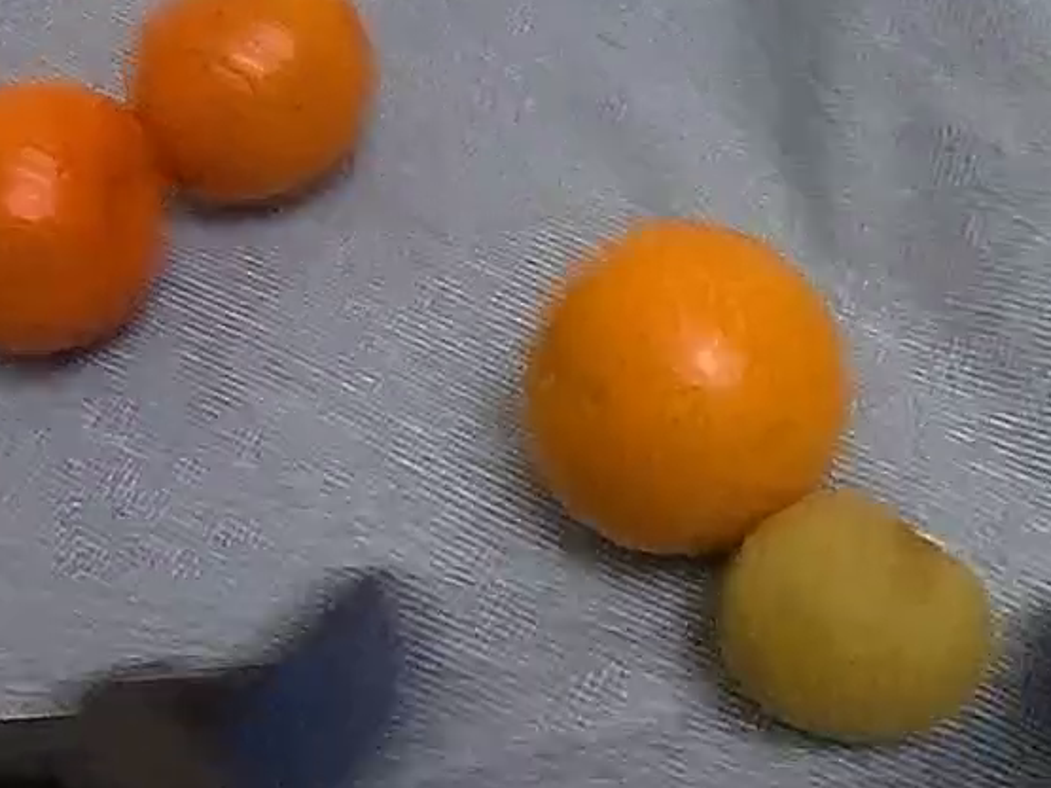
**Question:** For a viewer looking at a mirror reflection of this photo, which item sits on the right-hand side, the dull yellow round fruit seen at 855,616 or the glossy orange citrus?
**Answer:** The glossy orange citrus

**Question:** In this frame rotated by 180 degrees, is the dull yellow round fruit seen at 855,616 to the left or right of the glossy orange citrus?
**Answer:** Left

